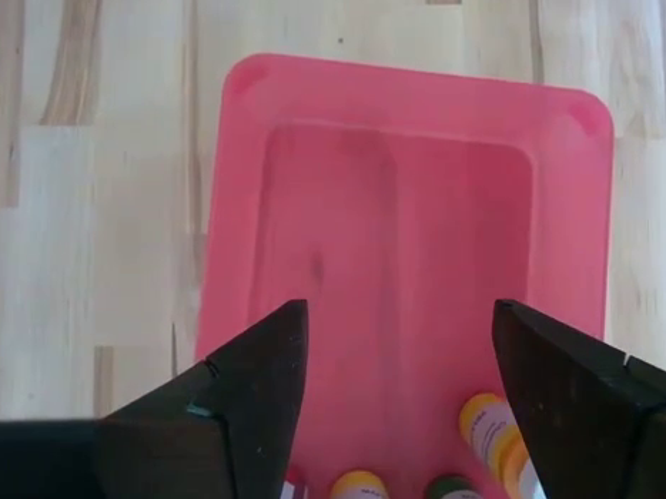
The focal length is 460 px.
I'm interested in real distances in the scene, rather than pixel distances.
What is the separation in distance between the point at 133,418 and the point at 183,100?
0.854 ft

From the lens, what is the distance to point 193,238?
278mm

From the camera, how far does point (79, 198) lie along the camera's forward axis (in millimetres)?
280

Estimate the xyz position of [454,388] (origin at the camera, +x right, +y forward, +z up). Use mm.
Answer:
(72, 271, -83)

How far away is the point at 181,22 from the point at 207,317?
178mm

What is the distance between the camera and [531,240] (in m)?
0.276

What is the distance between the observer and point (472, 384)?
0.889ft

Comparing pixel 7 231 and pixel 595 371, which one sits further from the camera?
pixel 7 231

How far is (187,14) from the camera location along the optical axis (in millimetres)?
287

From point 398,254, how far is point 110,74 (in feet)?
0.663

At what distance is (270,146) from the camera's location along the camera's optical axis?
281 mm

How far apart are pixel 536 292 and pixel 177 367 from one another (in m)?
0.216

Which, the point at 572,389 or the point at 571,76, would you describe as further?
the point at 571,76

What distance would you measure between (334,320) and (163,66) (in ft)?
0.600

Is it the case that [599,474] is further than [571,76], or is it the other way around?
[571,76]

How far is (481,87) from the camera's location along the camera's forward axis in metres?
0.260

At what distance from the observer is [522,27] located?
28.6cm

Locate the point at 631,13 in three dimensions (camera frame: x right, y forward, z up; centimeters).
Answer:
(19.4, 28.6, 15.4)

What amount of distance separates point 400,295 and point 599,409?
0.206 m

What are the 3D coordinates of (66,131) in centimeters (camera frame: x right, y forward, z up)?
(-15.6, 28.2, 6.9)

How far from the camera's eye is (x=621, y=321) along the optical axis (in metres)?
0.274
